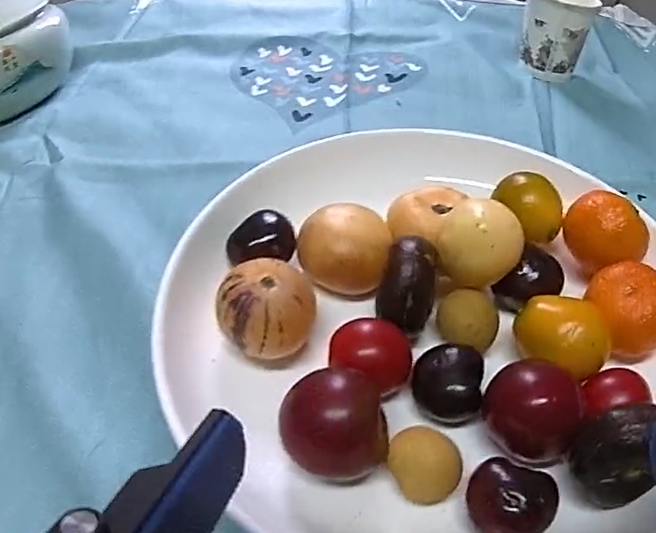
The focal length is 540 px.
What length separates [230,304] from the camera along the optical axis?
0.209 m

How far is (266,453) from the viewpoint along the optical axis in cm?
19.6

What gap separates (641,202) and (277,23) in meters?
0.380

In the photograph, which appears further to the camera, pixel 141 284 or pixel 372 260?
pixel 141 284

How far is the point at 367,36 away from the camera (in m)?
0.483

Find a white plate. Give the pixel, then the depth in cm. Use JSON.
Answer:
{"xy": [200, 269], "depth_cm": 23.9}

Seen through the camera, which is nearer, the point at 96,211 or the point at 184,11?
the point at 96,211

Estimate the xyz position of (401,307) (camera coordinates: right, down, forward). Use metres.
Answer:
(0.029, 0.016, 0.215)

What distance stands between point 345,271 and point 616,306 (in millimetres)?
121

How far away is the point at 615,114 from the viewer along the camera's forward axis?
1.303ft

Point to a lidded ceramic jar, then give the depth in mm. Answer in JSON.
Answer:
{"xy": [2, 57], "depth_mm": 349}

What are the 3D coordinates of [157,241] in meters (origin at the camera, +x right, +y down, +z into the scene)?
(-0.094, -0.014, 0.286)

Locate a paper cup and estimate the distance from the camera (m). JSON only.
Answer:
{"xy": [555, 31], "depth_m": 0.412}

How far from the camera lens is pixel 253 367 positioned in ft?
0.740

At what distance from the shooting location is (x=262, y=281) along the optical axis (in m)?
0.214

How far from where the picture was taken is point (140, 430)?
8.20 inches

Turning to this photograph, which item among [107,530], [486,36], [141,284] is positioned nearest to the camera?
[107,530]

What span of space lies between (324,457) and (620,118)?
38.1 centimetres

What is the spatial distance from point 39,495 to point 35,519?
0.035 ft

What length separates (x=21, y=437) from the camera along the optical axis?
20.3 cm

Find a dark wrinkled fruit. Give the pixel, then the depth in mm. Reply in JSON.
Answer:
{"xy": [613, 452], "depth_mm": 153}
